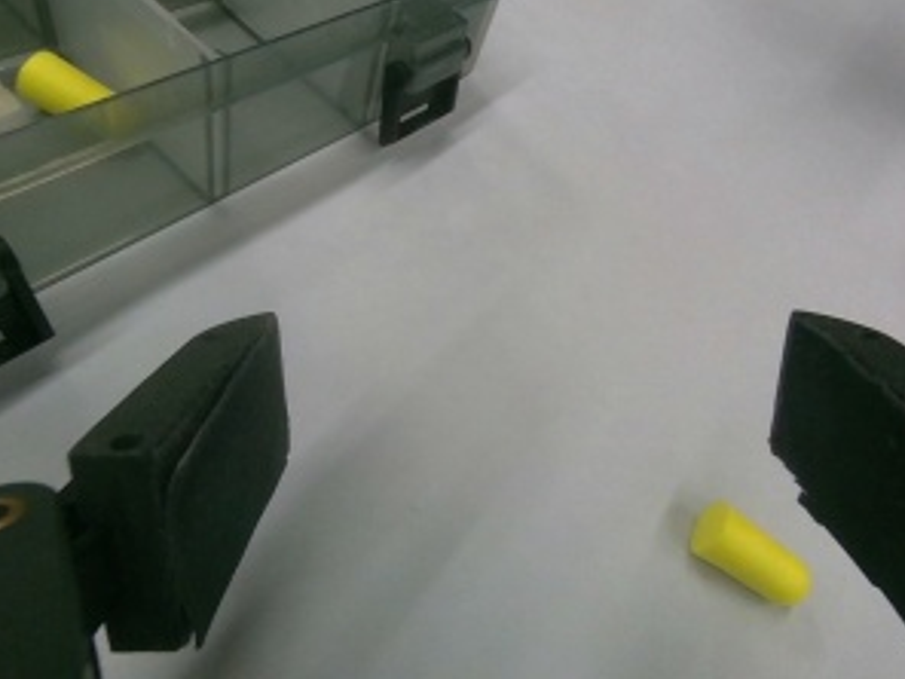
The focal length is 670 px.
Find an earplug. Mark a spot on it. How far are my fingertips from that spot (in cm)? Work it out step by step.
Where the fingertips would meet: pixel (522, 356), depth ≈ 11.4 cm
Earplug: pixel (750, 552), depth ≈ 13.4 cm
Forward = object depth - fingertip depth = 13.4 - 11.4 = 2.0 cm
Right of the fingertips ≈ 4.8 cm
Down from the fingertips ≈ 4.1 cm
Total distance = √(forward² + right² + down²) = √(2.0² + 4.8² + 4.1²) = 6.6 cm
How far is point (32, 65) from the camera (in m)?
0.145
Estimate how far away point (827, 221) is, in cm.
22.6
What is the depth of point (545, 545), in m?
0.135
